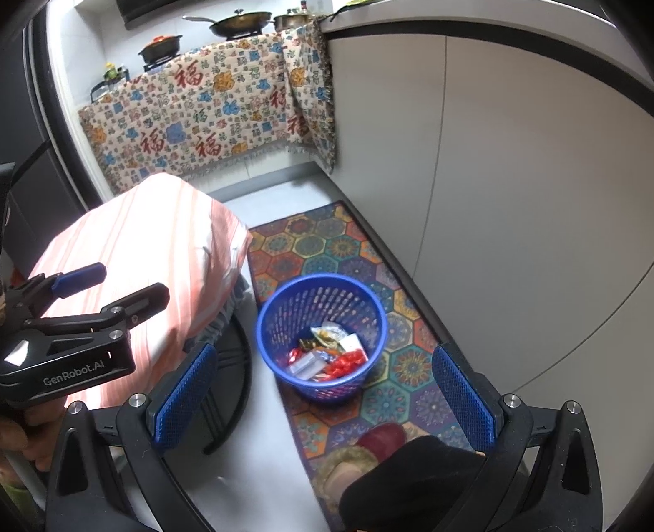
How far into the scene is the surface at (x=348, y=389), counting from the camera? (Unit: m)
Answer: 0.472
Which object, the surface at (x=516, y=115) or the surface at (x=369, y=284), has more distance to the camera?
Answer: surface at (x=369, y=284)
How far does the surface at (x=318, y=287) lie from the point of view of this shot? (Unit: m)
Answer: 0.562
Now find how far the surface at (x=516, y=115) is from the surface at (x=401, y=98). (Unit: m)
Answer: 0.274
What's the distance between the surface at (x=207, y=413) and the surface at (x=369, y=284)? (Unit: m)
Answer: 0.629
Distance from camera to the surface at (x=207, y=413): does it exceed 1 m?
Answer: No.
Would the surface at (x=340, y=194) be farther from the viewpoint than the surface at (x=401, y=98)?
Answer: Yes.
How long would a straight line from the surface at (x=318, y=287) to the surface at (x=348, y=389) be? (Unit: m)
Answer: 0.229
